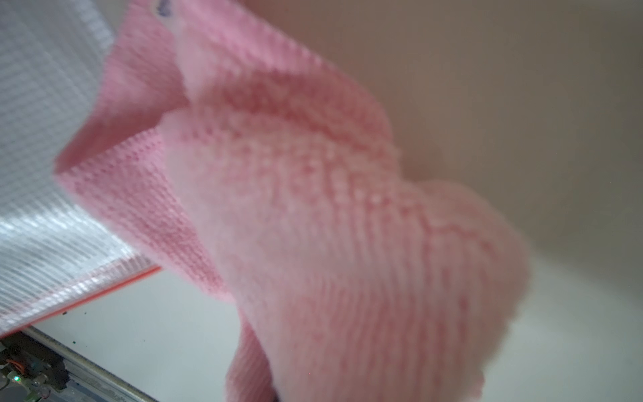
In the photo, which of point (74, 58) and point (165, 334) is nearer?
point (74, 58)

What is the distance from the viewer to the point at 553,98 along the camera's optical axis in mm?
70

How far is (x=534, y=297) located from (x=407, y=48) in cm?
10.7

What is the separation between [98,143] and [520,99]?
13.9 centimetres

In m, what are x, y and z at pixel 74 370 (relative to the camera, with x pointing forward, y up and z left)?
(0.262, -0.186, 0.288)

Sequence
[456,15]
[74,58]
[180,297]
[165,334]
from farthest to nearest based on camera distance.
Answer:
[165,334], [180,297], [74,58], [456,15]

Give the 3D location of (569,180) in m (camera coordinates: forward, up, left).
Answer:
(0.077, 0.006, -0.085)

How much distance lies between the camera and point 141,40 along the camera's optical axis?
0.241 ft

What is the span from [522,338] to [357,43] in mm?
137

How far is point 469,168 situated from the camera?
0.082m

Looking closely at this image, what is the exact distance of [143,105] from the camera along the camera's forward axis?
0.077m

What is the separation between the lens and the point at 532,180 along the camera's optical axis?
7.9 centimetres

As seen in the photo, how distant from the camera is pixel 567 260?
0.086m

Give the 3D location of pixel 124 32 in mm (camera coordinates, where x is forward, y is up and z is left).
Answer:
(74, 51, 65)

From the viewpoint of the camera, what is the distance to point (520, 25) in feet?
0.215

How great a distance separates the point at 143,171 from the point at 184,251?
0.032 meters

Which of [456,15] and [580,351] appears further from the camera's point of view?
[580,351]

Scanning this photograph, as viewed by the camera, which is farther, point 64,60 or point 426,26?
point 64,60

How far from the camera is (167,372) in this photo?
0.672 feet

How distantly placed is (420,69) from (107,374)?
38.2 centimetres

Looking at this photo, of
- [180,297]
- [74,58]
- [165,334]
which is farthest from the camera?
[165,334]

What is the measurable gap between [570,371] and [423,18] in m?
0.155

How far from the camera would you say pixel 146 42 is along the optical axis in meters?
0.073
